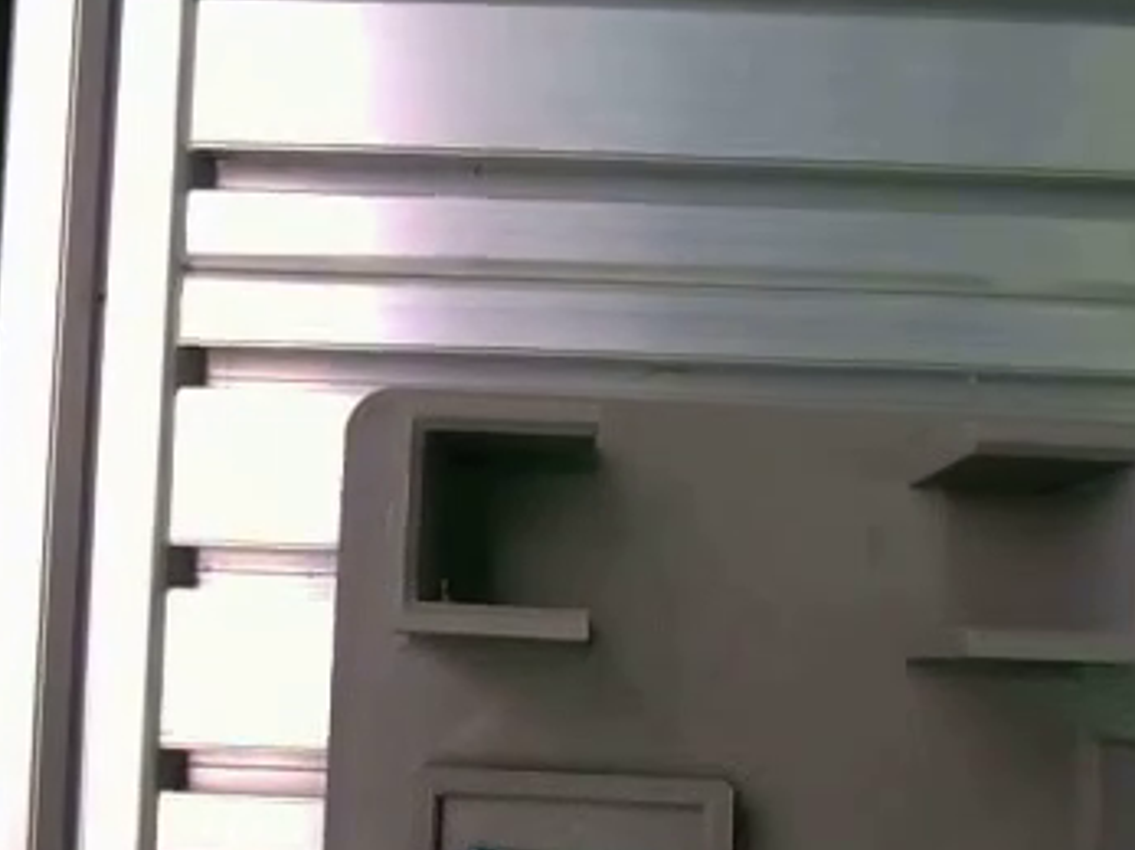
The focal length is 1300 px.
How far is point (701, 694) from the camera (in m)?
0.247
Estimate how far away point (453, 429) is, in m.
0.216
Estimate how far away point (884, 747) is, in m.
0.246
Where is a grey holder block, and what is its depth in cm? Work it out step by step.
Pixel: (652, 822)
Endpoints: (418, 814), (735, 830)
Size in pixels = sqrt((735 - 418)**2 + (830 - 814)**2) = 317 px
True size ~ 5.7 cm
Distance = focal length * true size / size in pixels = 1300 * 5.7 / 317 = 23.4 cm
